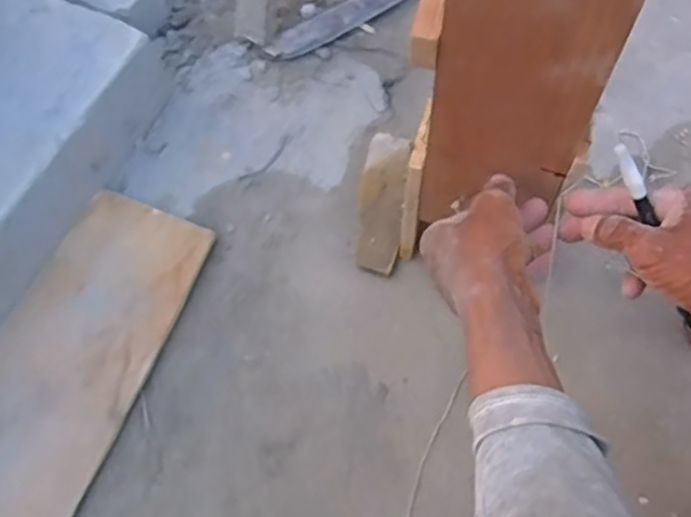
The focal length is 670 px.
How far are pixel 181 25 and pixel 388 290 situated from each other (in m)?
0.418

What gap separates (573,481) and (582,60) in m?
0.234

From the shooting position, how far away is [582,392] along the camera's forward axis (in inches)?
24.06

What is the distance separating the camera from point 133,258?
26.11 inches

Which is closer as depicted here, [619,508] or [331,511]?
[619,508]

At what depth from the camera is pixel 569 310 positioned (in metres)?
0.639

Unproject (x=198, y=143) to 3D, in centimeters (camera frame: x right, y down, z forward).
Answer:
(-16.0, -12.8, 75.2)

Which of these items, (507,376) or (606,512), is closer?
(606,512)

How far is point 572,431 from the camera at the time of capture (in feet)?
1.072

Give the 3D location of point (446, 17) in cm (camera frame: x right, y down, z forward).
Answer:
(5.9, -14.1, 38.3)

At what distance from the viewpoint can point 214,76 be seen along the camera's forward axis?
793 millimetres

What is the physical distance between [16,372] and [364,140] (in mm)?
408

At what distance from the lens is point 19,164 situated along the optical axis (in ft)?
2.060

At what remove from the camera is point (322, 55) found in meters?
0.798

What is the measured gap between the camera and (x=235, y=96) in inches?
30.61

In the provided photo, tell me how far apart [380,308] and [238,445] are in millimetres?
177

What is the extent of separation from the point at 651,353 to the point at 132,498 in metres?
0.482

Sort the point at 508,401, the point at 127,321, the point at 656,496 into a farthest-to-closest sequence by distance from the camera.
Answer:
the point at 127,321 → the point at 656,496 → the point at 508,401

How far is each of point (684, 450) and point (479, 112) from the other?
1.216 ft

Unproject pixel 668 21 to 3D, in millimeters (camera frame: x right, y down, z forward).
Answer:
(410, -301, 809)

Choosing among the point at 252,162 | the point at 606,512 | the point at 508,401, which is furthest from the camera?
the point at 252,162

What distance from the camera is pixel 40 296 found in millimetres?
667
